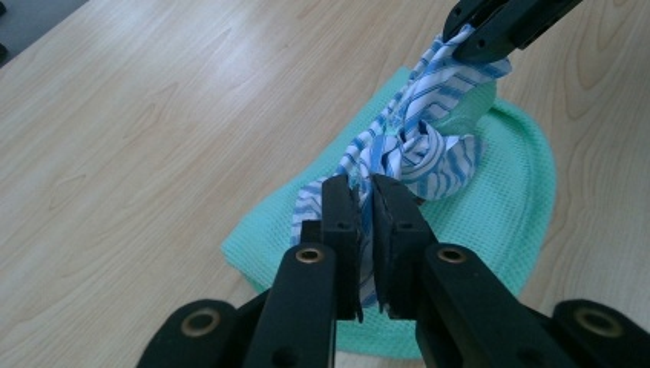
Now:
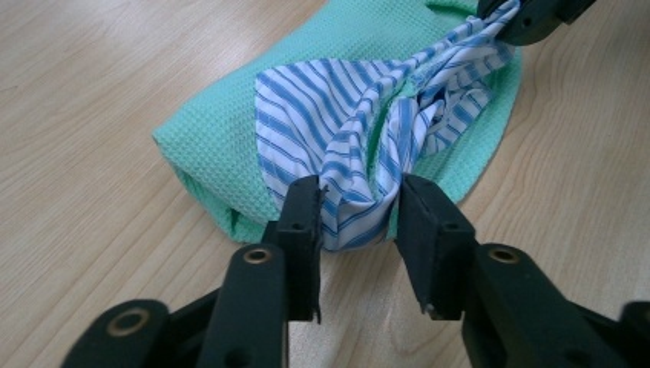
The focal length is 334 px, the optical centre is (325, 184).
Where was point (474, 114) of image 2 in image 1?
moved
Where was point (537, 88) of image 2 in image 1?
[571, 194]
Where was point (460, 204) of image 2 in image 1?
hidden
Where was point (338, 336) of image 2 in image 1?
out of view
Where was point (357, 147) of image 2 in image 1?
moved
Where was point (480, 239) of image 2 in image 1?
hidden
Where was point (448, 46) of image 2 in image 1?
moved
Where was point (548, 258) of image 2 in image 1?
out of view
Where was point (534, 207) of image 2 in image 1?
hidden
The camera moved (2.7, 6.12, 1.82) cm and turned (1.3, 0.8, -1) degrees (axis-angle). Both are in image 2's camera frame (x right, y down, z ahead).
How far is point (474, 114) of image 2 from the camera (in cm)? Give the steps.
Same point in image 1: it moved, so can't triangulate
Depth by eye ~ 15.9 cm
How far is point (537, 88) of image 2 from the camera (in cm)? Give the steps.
Same point in image 1: (571, 194)
Lens distortion: small
With the camera's turn undone = (571, 194) rotated by (-1.3, -0.8, 1) degrees = (564, 206)
Disparity in y = 206 - 88 = 118 px
Pixels from centre = 206 - 184 = 22 px
Depth = (focal length * move down - pixels from centre * move ahead) / disparity = (334 * 6.12 - 22 * 1.82) / 118 = (2044.08 - 40.04) / 118 = 2004.04 / 118 = 17.0 cm
